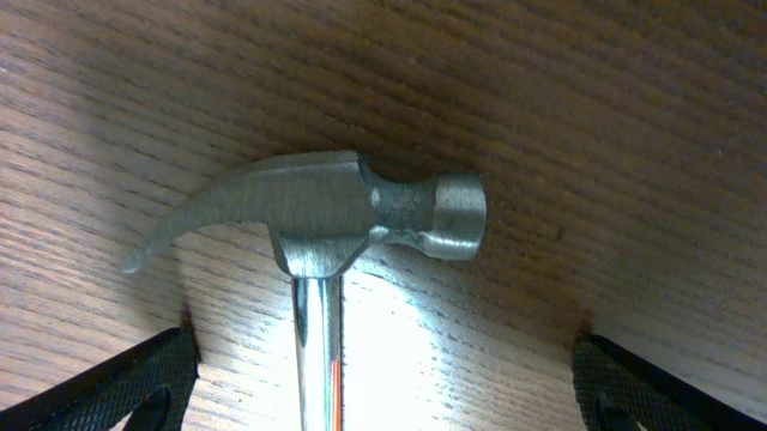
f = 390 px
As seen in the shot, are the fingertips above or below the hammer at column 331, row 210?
below
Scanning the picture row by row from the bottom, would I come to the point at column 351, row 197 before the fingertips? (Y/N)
N
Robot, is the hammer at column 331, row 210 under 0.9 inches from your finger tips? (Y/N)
N
